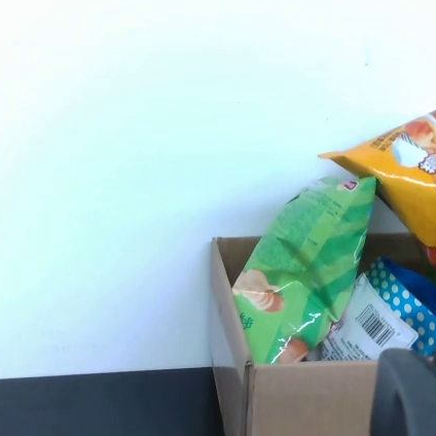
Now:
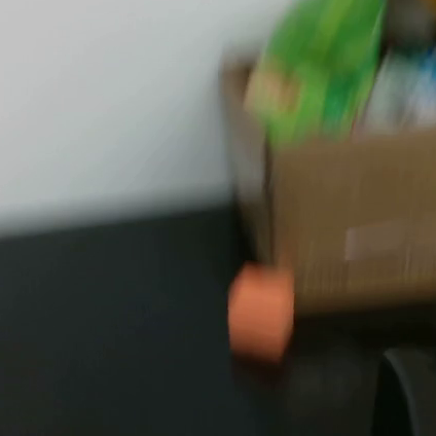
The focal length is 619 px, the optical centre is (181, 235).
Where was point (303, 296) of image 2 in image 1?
out of view
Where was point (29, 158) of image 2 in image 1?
[9, 354]
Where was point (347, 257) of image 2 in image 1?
out of view
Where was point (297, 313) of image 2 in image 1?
out of view
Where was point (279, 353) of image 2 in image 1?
out of view
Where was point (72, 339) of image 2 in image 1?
out of view
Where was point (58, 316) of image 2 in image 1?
out of view
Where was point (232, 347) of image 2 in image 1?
out of view
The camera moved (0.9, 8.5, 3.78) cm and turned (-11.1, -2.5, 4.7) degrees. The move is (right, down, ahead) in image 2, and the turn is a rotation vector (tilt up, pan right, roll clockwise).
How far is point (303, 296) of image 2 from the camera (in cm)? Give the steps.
In image 1: out of view, so can't triangulate
Depth by eye ≈ 46.5 cm
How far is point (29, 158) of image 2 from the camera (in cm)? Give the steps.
In image 1: (9, 354)
Lens distortion: small
Corrected for the turn = (9, 354) rotated by (11.1, 2.5, -4.7) degrees = (46, 244)
Disparity in y = 244 - 158 = 86 px
Pixels from centre = 244 - 235 = 9 px
Depth = (focal length * move down - pixels from centre * move ahead) / disparity = (619 * 8.5 - 9 * 3.78) / 86 = (5261.5 - 34.02) / 86 = 5227.48 / 86 = 60.8 cm
